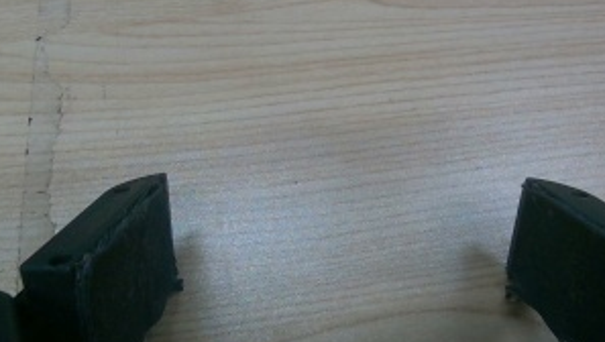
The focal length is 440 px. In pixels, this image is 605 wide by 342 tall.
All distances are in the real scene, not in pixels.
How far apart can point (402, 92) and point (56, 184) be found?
0.103 metres

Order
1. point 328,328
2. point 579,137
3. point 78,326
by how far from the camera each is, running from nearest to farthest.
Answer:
1. point 78,326
2. point 328,328
3. point 579,137

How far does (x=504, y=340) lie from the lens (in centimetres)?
10.7

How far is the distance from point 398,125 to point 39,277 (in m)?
0.099

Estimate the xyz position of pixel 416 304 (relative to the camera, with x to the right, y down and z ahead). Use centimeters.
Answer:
(2.9, 3.4, 11.0)

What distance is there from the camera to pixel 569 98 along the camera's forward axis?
137 mm

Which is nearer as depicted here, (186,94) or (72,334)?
(72,334)

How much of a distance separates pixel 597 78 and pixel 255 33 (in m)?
0.110

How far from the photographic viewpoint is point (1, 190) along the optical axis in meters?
0.120

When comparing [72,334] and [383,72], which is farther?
[383,72]

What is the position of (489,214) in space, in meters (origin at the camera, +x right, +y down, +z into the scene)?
(0.051, 0.012, 0.120)

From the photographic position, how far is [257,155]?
0.127 meters

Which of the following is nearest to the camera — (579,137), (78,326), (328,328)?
(78,326)

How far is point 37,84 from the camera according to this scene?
0.450 feet

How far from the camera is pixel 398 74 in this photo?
0.451ft

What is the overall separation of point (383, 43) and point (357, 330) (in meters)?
0.088

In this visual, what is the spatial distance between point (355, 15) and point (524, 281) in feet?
0.323

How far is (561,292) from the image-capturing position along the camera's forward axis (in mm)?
81

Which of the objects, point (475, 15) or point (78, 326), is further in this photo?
point (475, 15)

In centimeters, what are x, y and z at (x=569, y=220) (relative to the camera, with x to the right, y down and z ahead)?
(4.8, 0.9, 7.8)

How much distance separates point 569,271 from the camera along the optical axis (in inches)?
3.06

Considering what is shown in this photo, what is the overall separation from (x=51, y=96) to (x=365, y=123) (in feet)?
0.313

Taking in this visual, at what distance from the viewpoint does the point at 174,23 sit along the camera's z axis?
14.8 centimetres
